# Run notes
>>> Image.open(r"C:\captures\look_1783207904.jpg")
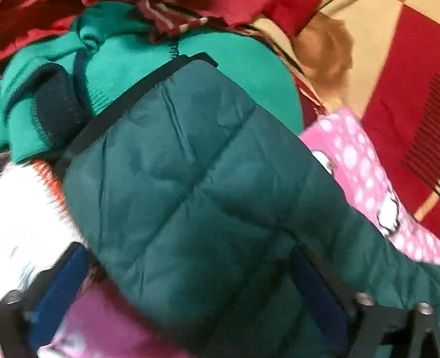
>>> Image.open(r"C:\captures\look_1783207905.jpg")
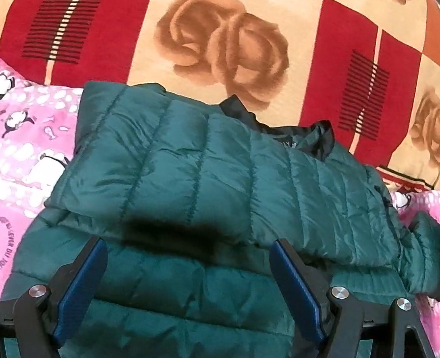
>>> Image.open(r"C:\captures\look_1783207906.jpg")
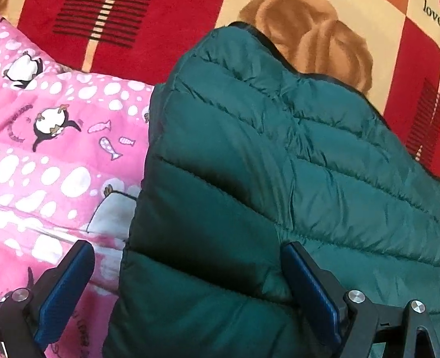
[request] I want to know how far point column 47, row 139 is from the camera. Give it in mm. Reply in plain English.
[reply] From the viewpoint of this photo, point column 47, row 139 is 160 millimetres away.
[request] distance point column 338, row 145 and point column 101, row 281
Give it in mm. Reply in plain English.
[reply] distance from point column 338, row 145 to point column 101, row 281 is roughly 168 millimetres
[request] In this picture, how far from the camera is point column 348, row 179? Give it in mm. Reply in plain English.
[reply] Point column 348, row 179 lies at roughly 145 millimetres from the camera.
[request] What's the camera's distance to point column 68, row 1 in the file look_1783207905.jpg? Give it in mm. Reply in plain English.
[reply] Point column 68, row 1 in the file look_1783207905.jpg appears at a camera distance of 273 millimetres.
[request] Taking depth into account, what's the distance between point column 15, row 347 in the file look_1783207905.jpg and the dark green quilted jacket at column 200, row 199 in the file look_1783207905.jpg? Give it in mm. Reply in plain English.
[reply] From point column 15, row 347 in the file look_1783207905.jpg to the dark green quilted jacket at column 200, row 199 in the file look_1783207905.jpg it is 168 millimetres.
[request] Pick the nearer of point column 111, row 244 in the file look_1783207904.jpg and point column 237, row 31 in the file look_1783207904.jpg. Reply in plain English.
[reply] Comparing how far point column 111, row 244 in the file look_1783207904.jpg and point column 237, row 31 in the file look_1783207904.jpg are from the camera, the nearer is point column 111, row 244 in the file look_1783207904.jpg.
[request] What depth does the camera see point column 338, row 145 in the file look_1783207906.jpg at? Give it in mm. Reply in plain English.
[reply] In camera coordinates, point column 338, row 145 in the file look_1783207906.jpg has a depth of 152 millimetres.
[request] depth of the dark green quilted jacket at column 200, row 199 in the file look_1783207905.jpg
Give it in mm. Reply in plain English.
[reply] Seen from the camera, the dark green quilted jacket at column 200, row 199 in the file look_1783207905.jpg lies at a depth of 185 millimetres.
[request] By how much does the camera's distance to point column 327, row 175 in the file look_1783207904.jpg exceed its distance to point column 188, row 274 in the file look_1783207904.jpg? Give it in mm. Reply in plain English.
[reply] From the viewpoint, point column 327, row 175 in the file look_1783207904.jpg is farther than point column 188, row 274 in the file look_1783207904.jpg by approximately 49 millimetres.
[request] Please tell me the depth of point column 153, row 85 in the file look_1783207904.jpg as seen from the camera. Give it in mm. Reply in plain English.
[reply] The depth of point column 153, row 85 in the file look_1783207904.jpg is 120 millimetres.
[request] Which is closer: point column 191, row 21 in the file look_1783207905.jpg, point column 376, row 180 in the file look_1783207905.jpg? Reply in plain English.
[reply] Between point column 191, row 21 in the file look_1783207905.jpg and point column 376, row 180 in the file look_1783207905.jpg, the one that comes first in depth is point column 191, row 21 in the file look_1783207905.jpg.
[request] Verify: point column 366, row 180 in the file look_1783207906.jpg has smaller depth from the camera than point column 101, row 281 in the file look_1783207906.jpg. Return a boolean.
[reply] false
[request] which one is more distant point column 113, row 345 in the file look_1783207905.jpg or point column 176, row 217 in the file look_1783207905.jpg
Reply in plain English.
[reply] Measured from the camera, the farther of point column 113, row 345 in the file look_1783207905.jpg and point column 176, row 217 in the file look_1783207905.jpg is point column 176, row 217 in the file look_1783207905.jpg.
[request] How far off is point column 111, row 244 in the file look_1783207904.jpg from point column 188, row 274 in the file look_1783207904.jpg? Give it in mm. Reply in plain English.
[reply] The Euclidean distance from point column 188, row 274 in the file look_1783207904.jpg to point column 111, row 244 in the file look_1783207904.jpg measures 37 millimetres.
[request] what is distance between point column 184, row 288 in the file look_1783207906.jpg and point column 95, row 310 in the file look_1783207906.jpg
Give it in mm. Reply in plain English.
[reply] Point column 95, row 310 in the file look_1783207906.jpg lies at a distance from point column 184, row 288 in the file look_1783207906.jpg of about 62 millimetres.
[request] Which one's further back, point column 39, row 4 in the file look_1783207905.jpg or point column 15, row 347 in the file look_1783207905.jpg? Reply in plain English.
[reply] Between point column 39, row 4 in the file look_1783207905.jpg and point column 15, row 347 in the file look_1783207905.jpg, the greater distance from the camera belongs to point column 39, row 4 in the file look_1783207905.jpg.
